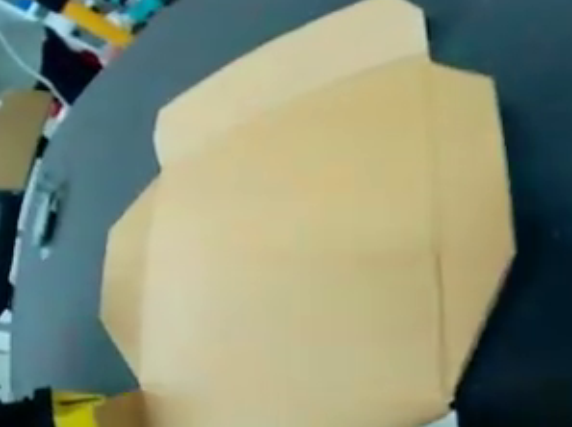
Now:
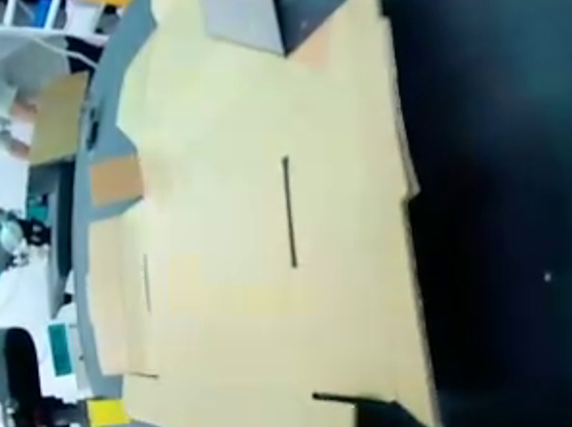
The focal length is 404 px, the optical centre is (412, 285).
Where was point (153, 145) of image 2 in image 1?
[167, 395]
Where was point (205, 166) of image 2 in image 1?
out of view
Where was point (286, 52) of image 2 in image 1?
out of view
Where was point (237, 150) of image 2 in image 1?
out of view
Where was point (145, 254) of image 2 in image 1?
out of view
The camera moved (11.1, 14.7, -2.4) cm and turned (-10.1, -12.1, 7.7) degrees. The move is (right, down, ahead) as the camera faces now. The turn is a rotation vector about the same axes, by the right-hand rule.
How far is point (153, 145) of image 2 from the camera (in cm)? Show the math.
Same point in image 1: (167, 395)
Lens distortion: too large to triangulate
Depth: about 24.7 cm
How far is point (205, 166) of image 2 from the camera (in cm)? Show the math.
Same point in image 1: out of view, so can't triangulate
Depth: about 19.1 cm
